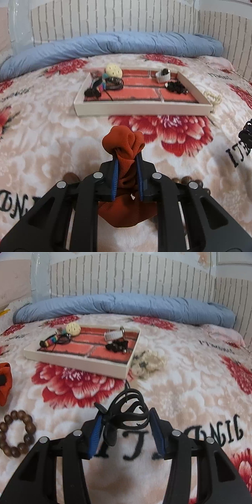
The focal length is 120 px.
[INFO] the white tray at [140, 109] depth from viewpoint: 242 mm.
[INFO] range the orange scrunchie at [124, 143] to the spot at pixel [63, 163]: 133 mm.
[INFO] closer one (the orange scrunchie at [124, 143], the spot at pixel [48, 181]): The orange scrunchie at [124, 143].
